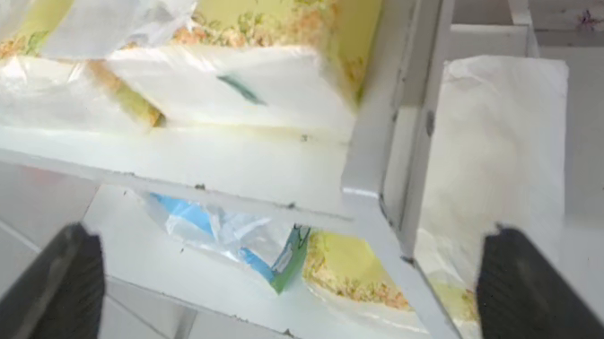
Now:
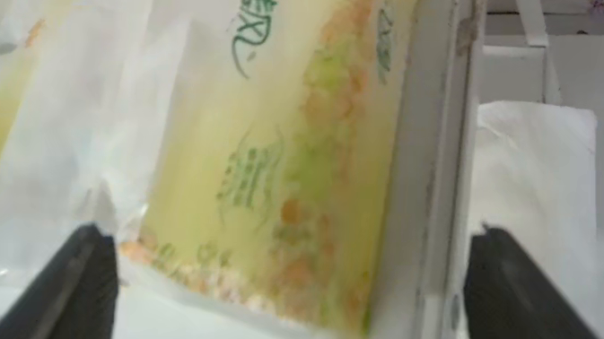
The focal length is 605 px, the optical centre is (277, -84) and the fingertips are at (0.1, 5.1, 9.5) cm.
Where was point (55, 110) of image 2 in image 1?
out of view
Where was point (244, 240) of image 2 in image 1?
[273, 6]
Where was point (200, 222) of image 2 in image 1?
[239, 3]
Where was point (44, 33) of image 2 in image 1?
out of view
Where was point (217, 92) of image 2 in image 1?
out of view
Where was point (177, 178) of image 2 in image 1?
out of view
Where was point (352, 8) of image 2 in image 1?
out of view
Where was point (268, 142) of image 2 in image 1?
out of view
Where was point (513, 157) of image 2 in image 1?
[493, 98]
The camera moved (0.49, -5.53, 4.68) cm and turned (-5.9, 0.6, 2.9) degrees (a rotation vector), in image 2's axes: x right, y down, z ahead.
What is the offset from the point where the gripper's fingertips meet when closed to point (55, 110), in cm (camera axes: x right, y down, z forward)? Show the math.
In image 1: out of view, so can't triangulate
Depth ~ 17.2 cm
Right of the camera ~ -6.4 cm
Down from the camera ~ 5.2 cm
Offset = (right, down, depth) - fingertips = (-6.4, 5.2, 17.2) - (0.1, 5.1, 9.5) = (-6.5, 0.1, 7.7) cm
Is that point where the fingertips would close? no
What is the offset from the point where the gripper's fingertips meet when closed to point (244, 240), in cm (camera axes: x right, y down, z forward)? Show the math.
In image 1: (273, 6)
Lens distortion: small
Without the rotation = (273, 6) rotated by (5.9, -0.6, -2.9) degrees = (270, -57)
Parallax in y = -57 - 240 = -297 px
Pixels from centre = -57 - (-84) = 27 px
Depth = (focal length * move down - pixels from centre * move ahead) / parallax = (605 * (-5.53) - 27 * 4.68) / (-297) = (-3345.65 - 126.36) / (-297) = -3472.01 / (-297) = 11.7 cm
Right of the camera ~ -0.7 cm
Down from the camera ~ 5.9 cm
Offset = (right, down, depth) - fingertips = (-0.7, 5.9, 11.7) - (0.1, 5.1, 9.5) = (-0.8, 0.8, 2.2) cm
Is that point where the fingertips would close? no
